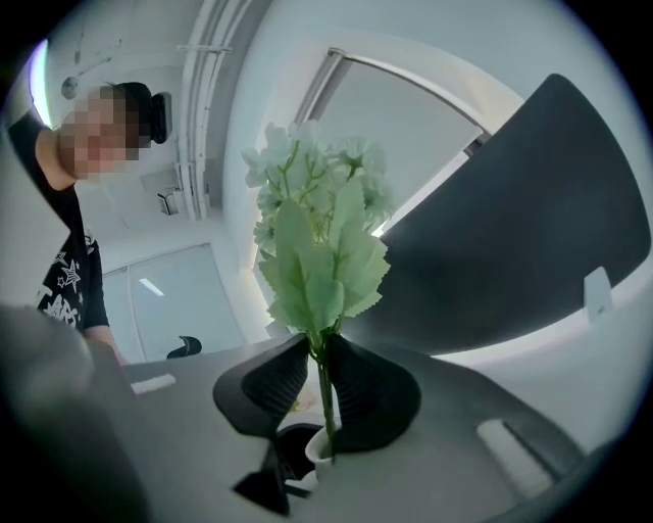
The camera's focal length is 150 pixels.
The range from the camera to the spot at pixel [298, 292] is 8.9 cm.
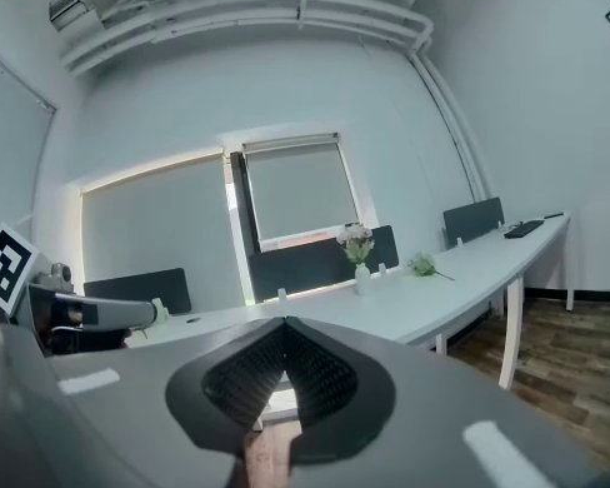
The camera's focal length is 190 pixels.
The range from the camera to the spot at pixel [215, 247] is 107.3 cm.
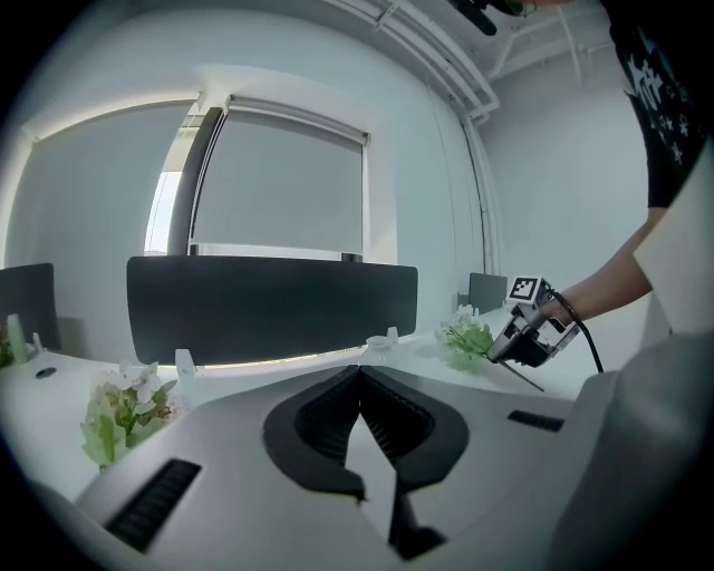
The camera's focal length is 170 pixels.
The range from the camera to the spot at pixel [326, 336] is 40.9 cm.
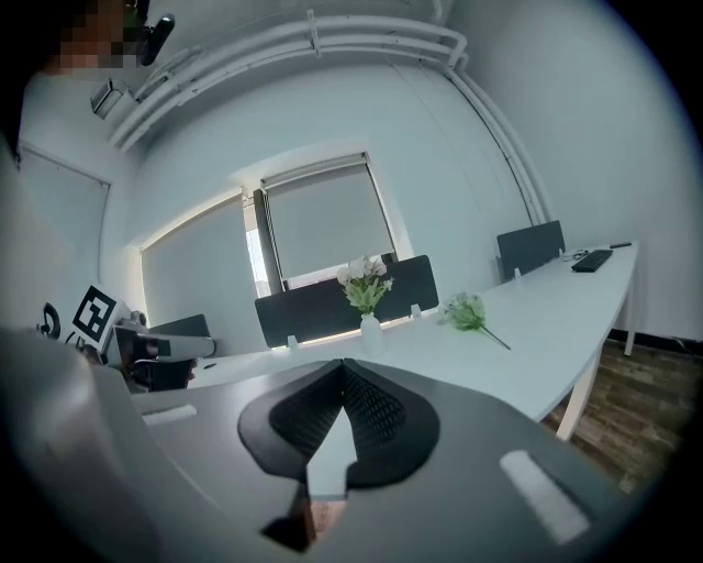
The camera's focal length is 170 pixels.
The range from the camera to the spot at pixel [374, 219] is 96.6 cm.
